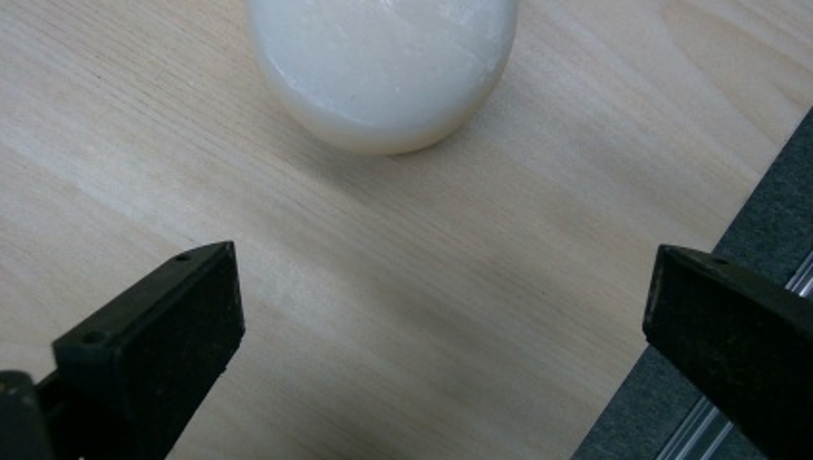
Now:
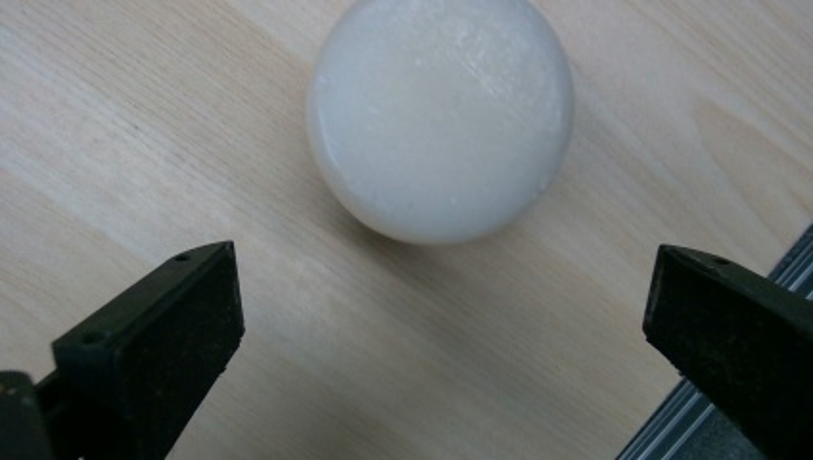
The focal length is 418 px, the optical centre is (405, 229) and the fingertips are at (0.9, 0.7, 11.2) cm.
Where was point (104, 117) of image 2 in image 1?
[68, 70]
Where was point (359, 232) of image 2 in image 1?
[323, 162]
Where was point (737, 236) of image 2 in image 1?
[723, 138]
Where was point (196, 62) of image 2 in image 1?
[152, 7]
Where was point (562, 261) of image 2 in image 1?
[537, 178]
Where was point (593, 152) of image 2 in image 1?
[555, 60]
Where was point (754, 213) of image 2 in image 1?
[739, 111]
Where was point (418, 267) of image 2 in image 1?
[389, 195]
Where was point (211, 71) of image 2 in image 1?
[169, 16]
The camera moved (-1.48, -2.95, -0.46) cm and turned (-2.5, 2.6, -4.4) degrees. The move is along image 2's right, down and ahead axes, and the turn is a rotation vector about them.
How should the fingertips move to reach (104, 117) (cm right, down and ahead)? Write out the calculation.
Same point in image 1: (68, 70)
Lens distortion: small
Corrected for the turn = (68, 70) rotated by (2.5, -2.6, 4.4) degrees = (43, 14)
Parallax in y = 14 − 117 = -103 px
Pixels from centre = 14 − 229 = -215 px
Depth = (focal length × move down − pixels from centre × move ahead) ÷ parallax = (418 × (-2.95) − (-215) × (-0.46)) ÷ (-103) = (-1233.1 − 98.9) ÷ (-103) = -1332 ÷ (-103) = 12.9 cm
Right of the camera = (x − centre x) × depth ÷ focal length = (104 − 405) × 12.9 ÷ 418 = -9.3 cm
Down from the camera = (y − centre y) × depth ÷ focal length = (117 − 229) × 12.9 ÷ 418 = -3.5 cm
Offset = (right, down, depth) − fingertips = (-9.3, -3.5, 12.9) − (0.9, 0.7, 11.2) = (-10.2, -4.2, 1.7) cm
Would closing now pinch that exact spot? no
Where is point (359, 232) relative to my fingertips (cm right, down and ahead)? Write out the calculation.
Same point in image 1: (323, 162)
Lens distortion: small
Corrected for the turn = (323, 162) rotated by (2.5, -2.6, 4.4) degrees = (309, 135)
Parallax in y = 135 − 232 = -97 px
Pixels from centre = 135 − 229 = -94 px
Depth = (focal length × move down − pixels from centre × move ahead) ÷ parallax = (418 × (-2.95) − (-94) × (-0.46)) ÷ (-97) = (-1233.1 − 43.24) ÷ (-97) = -1276.34 ÷ (-97) = 13.2 cm
Right of the camera = (x − centre x) × depth ÷ focal length = (359 − 405) × 13.2 ÷ 418 = -1.5 cm
Down from the camera = (y − centre y) × depth ÷ focal length = (232 − 229) × 13.2 ÷ 418 = 0.1 cm
Offset = (right, down, depth) − fingertips = (-1.5, 0.1, 13.2) − (0.9, 0.7, 11.2) = (-2.4, -0.6, 2.0) cm
Would closing now pinch that exact spot? no
